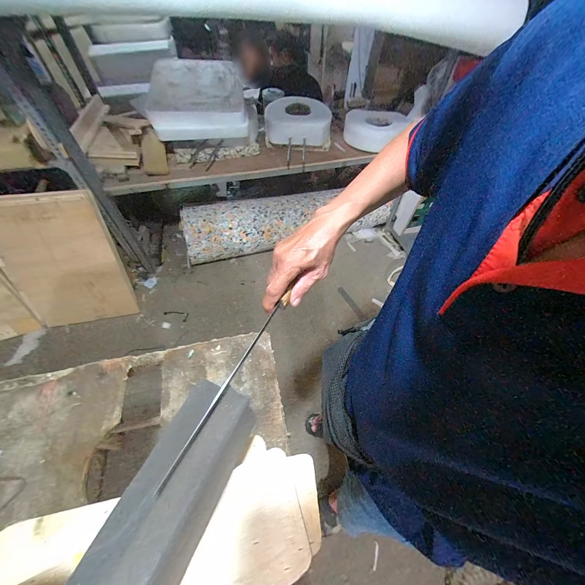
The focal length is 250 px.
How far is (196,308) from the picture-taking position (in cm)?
157.7

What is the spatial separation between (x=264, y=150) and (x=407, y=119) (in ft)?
3.02

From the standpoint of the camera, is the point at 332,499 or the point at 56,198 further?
the point at 56,198

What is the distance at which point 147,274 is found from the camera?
1.72 meters

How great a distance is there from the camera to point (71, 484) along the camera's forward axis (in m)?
0.49

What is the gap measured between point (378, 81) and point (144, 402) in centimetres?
264.5

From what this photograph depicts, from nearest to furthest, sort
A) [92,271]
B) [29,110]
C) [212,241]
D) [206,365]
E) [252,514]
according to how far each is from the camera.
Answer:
[252,514] < [206,365] < [29,110] < [92,271] < [212,241]

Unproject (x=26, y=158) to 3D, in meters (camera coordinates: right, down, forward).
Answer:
(-1.118, -0.565, 1.061)

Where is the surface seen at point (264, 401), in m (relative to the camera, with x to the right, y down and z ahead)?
(-0.065, 0.251, 0.581)

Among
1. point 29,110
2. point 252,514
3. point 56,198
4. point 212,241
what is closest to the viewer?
point 252,514

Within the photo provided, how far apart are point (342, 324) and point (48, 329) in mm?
1712

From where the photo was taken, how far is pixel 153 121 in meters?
1.14

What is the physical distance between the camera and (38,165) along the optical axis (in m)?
1.08

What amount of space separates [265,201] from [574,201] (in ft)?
5.87

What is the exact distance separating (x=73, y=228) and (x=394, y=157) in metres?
1.56

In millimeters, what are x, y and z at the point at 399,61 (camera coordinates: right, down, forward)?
(799, -1721, 1883)

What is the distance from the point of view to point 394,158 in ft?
1.20

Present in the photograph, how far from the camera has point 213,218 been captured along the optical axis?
1.65 meters

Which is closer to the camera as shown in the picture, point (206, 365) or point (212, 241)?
point (206, 365)

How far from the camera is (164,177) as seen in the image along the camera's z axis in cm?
127.9

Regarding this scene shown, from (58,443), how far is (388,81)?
2.71 metres

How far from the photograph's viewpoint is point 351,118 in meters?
1.57

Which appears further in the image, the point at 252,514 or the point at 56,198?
the point at 56,198
